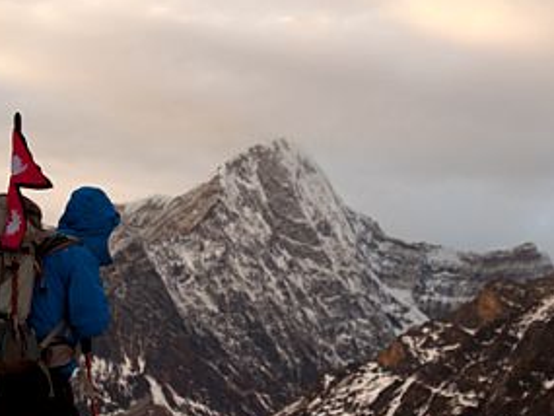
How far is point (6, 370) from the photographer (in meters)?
7.78

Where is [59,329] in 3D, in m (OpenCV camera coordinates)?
(-1.56, 0.88, 7.89)

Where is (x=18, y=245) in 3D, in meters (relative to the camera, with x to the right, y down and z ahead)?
(-1.81, 0.27, 7.80)

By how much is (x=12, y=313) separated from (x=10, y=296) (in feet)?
0.43

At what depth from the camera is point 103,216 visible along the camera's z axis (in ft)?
27.5

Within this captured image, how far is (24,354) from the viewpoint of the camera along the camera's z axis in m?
7.74

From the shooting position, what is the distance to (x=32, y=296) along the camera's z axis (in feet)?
25.8

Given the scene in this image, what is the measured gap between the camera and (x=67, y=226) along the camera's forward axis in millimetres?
8291

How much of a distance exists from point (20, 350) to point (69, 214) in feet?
3.72

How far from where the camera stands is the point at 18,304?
773 centimetres

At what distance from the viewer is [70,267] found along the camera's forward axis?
7.99 meters

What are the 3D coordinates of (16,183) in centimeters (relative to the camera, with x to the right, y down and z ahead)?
(-188, -17, 807)

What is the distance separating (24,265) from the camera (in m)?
7.82

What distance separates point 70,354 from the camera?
7928 millimetres
